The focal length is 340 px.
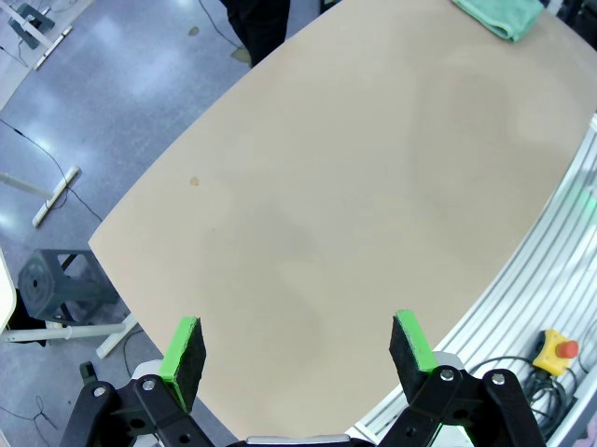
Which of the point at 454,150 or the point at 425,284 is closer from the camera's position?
the point at 425,284

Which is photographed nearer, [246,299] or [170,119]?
[246,299]

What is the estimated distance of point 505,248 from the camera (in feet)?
1.616

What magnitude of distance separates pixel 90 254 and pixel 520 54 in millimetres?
1935

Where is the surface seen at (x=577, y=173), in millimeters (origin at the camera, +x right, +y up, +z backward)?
(682, 137, -616)

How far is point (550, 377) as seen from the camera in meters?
0.520

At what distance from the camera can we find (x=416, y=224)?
52.4 cm

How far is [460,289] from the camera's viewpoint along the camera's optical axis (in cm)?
49.3

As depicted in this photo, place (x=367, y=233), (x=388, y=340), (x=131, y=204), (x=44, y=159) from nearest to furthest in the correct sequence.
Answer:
(x=388, y=340) < (x=367, y=233) < (x=131, y=204) < (x=44, y=159)

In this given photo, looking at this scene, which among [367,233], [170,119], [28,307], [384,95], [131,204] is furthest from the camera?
[170,119]

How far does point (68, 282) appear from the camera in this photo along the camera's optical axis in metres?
1.256

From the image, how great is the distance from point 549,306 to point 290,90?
2.318 ft

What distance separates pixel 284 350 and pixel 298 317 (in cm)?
5.9

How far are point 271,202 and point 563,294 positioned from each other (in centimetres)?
65.8

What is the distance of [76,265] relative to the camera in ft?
5.269

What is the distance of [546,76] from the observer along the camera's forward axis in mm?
536

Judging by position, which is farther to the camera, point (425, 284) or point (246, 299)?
point (246, 299)

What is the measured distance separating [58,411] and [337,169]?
2.182 metres

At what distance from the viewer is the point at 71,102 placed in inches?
74.83

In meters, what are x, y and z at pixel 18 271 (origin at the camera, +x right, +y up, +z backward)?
(-1.884, -0.281, -1.707)

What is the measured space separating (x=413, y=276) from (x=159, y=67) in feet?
6.488

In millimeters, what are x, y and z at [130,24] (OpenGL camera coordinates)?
(-1252, 1529, -1972)

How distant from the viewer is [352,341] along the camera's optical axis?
504mm
